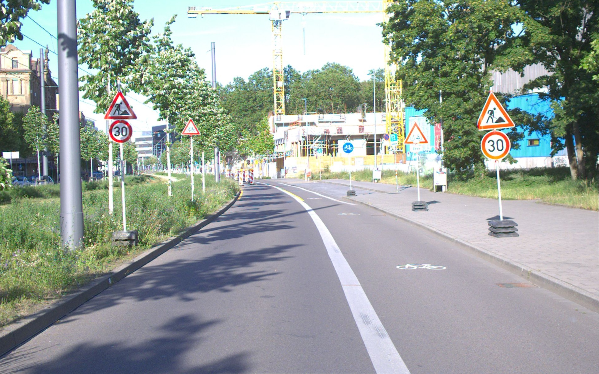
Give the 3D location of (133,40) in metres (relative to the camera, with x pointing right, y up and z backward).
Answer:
(-3.58, 3.12, -23.38)

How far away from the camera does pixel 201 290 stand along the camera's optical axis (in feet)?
44.3

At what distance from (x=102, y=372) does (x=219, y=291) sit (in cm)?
531

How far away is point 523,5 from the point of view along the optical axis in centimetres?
4959

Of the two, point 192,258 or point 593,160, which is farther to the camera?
point 593,160

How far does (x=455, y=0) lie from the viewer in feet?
168

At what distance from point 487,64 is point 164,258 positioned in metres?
39.6

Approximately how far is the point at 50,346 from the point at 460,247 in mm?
12797

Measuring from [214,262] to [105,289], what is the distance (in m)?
4.81

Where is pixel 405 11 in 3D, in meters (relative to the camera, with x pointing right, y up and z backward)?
(5.55, 8.80, -55.13)

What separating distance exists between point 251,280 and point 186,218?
1044 centimetres

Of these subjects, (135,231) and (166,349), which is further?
(135,231)

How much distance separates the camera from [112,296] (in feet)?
42.3

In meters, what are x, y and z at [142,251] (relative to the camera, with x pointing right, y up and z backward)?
(-2.59, -1.14, -17.87)

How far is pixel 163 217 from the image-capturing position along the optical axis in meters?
23.6

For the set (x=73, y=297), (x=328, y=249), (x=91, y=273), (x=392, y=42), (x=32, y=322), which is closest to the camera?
(x=32, y=322)

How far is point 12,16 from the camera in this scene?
13.4 m

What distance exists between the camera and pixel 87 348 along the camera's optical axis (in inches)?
361

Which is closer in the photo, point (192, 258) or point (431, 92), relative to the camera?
point (192, 258)

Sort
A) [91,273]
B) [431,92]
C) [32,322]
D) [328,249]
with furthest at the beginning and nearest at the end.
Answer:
1. [431,92]
2. [328,249]
3. [91,273]
4. [32,322]

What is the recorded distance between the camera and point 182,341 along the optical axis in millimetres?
9570

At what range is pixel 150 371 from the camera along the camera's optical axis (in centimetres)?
818

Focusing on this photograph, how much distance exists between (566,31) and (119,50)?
29.0 m
